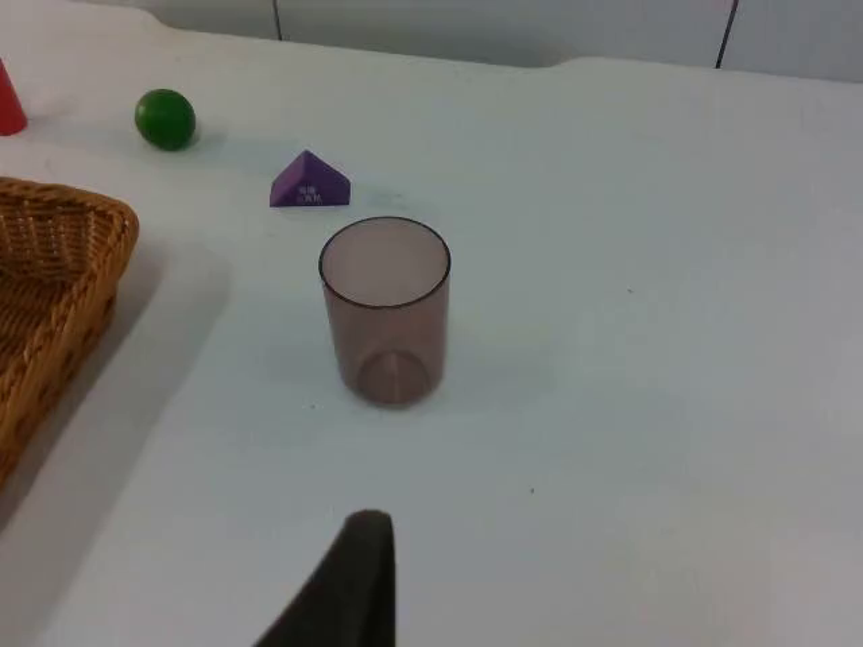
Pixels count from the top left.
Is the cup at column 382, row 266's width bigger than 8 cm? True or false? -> False.
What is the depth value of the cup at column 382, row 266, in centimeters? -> 46.7 cm.
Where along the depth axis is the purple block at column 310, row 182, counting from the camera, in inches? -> 23.3 in.
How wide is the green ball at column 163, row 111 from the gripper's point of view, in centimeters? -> 4.3 cm.
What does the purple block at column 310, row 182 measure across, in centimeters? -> 5.1 cm.
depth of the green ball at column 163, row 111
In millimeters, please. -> 626 mm.
